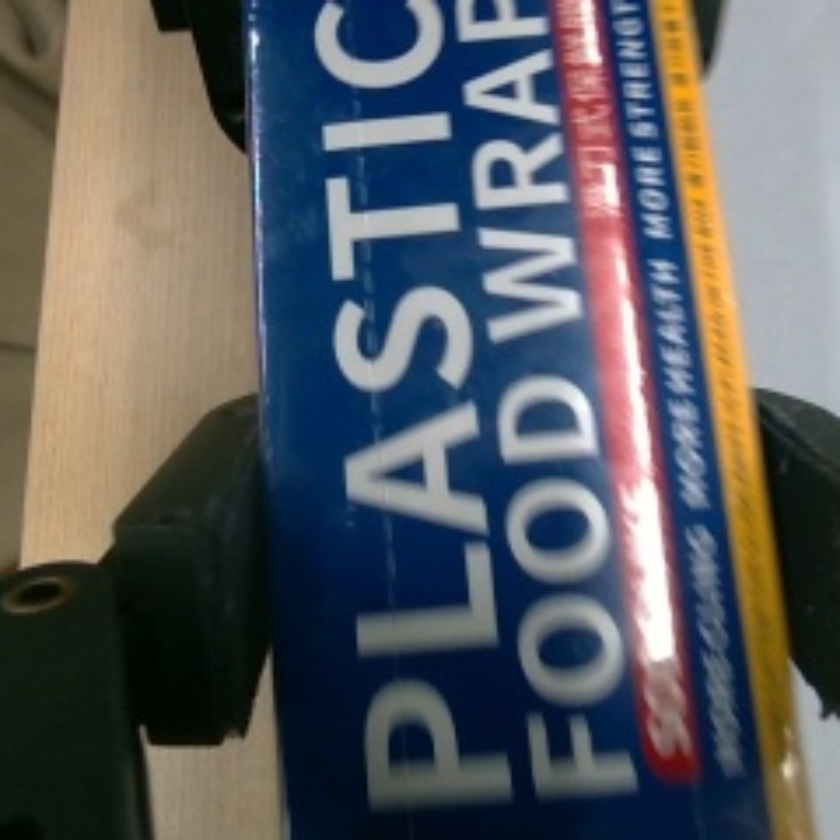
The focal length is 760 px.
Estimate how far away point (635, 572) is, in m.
0.081
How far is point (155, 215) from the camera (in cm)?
19.4
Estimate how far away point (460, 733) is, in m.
0.070
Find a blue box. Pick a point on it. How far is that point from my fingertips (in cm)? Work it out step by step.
Where the fingertips would meet: pixel (527, 463), depth ≈ 11.2 cm
Blue box: pixel (516, 435), depth ≈ 8.2 cm
Forward = object depth - fingertip depth = 8.2 - 11.2 = -3.0 cm
Right of the fingertips ≈ -0.4 cm
Down from the fingertips ≈ -0.5 cm
Straight-line distance = √(forward² + right² + down²) = √((-3.0)² + (-0.4)² + (-0.5)²) = 3.1 cm
